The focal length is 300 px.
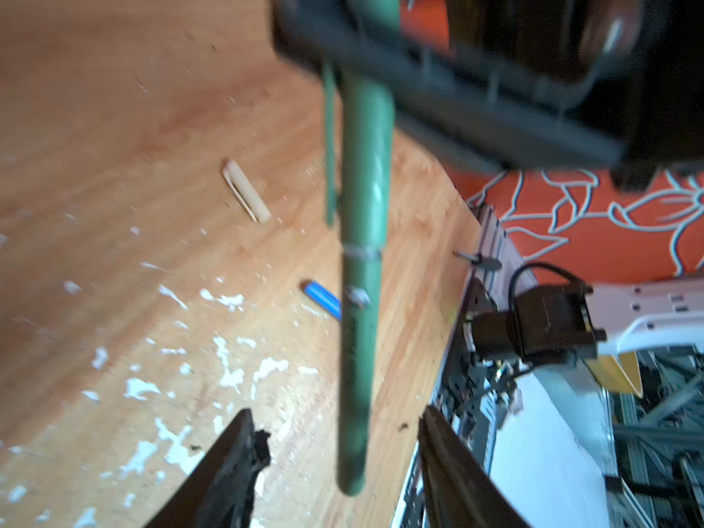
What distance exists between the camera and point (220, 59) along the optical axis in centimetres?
29.4

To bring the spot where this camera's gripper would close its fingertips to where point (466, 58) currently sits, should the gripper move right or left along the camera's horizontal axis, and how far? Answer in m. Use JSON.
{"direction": "right", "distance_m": 0.031}

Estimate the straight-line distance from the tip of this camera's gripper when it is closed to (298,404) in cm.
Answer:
17.2

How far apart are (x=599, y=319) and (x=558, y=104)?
353mm

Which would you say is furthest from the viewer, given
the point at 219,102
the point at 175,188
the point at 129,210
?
the point at 219,102

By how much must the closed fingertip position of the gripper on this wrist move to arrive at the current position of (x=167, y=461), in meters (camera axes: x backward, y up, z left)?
(-0.089, -0.069, 0.110)

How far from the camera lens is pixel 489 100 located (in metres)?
0.06

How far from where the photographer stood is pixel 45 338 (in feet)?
0.53

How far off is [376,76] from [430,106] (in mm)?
14

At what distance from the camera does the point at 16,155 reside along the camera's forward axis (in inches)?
6.75

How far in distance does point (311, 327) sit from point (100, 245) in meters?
0.17

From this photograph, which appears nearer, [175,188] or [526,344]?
[175,188]

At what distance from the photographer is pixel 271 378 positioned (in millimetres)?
242

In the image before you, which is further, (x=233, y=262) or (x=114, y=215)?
(x=233, y=262)

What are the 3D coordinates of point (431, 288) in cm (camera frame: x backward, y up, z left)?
(-42.3, -3.1, -11.0)

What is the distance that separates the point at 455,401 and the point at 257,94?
41.5cm

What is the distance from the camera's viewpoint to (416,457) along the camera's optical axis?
0.258ft

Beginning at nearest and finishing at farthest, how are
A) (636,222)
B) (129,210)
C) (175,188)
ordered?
(129,210), (175,188), (636,222)

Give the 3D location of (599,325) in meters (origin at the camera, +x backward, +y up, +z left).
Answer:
(-0.329, -0.060, -0.256)

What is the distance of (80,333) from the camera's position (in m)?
0.17

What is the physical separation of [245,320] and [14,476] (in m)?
0.14

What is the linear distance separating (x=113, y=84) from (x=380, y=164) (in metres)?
0.27

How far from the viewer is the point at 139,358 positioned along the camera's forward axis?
187mm

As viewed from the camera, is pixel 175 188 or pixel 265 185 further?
pixel 265 185

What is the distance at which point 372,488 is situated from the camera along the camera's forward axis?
0.905 ft

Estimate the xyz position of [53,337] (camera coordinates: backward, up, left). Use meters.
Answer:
(-0.163, -0.040, 0.174)

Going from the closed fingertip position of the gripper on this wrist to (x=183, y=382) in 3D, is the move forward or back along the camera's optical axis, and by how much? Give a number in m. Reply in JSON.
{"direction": "forward", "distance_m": 0.105}
